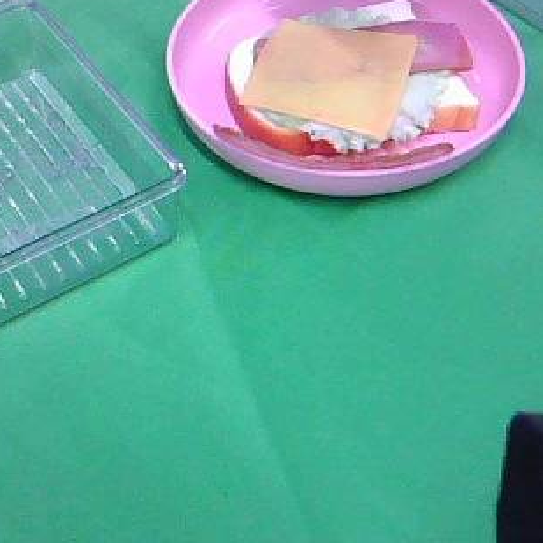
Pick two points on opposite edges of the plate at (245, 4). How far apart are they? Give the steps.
True span ≈ 20.7 cm
Edge pixels: (167, 72), (524, 72)
Span in pixels = 524 - 167 = 357 px
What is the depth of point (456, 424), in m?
0.393
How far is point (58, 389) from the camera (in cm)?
40.8
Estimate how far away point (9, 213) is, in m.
0.478
